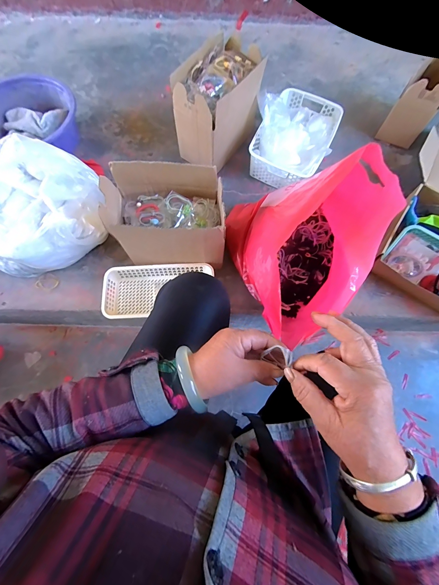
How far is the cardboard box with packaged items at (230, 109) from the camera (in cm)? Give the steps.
Edges: (218, 33), (218, 171)
Real size ≈ 38.1 cm
Apparent size = 171 − 33 = 138 px
Focal length ≈ 270 px
Distance = focal length × real size ÷ apparent size = 270 × 38.1 ÷ 138 = 74.5 cm
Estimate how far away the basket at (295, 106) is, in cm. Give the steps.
Edges: (315, 94), (273, 187)
Real size ≈ 29.6 cm
Apparent size = √((315 − 273)² + (187 − 94)²) = 102 px
Distance = focal length × real size ÷ apparent size = 270 × 29.6 ÷ 102 = 78.4 cm
